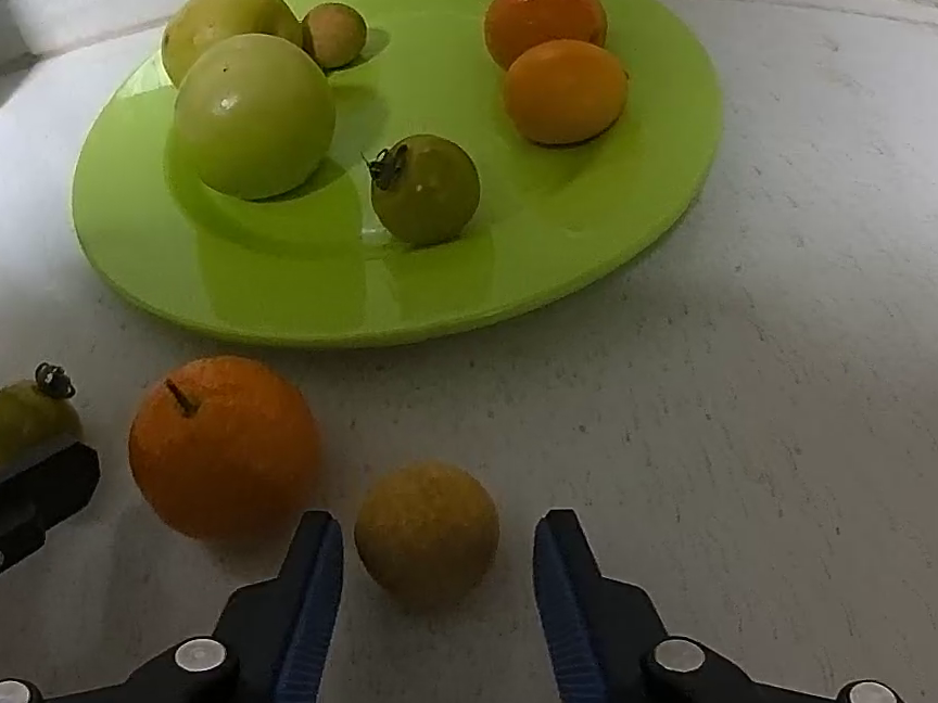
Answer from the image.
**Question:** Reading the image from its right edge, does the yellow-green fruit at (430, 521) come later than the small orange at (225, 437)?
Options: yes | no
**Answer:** no

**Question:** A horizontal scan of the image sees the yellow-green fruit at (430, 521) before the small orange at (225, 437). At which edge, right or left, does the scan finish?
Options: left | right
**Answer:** left

